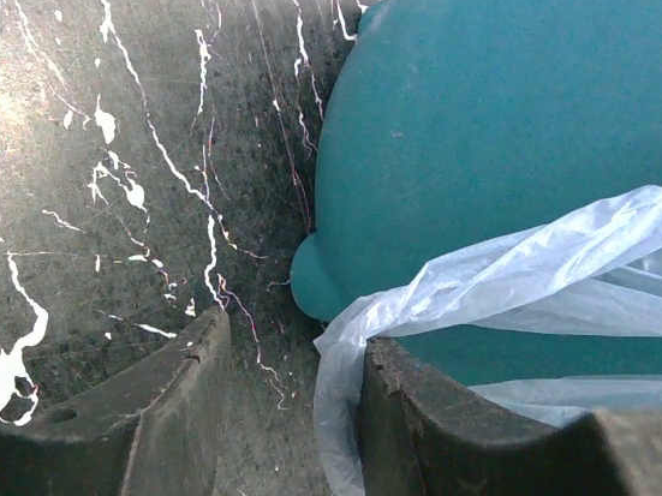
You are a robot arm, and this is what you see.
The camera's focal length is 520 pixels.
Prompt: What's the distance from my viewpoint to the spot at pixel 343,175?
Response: 17.2 cm

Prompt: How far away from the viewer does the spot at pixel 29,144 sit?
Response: 13.2 cm

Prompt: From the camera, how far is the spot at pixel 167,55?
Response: 16.3 cm

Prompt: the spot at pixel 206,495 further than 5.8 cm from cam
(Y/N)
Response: Y

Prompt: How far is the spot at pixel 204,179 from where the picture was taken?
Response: 17.5 cm

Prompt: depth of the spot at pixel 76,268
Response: 14.3 cm

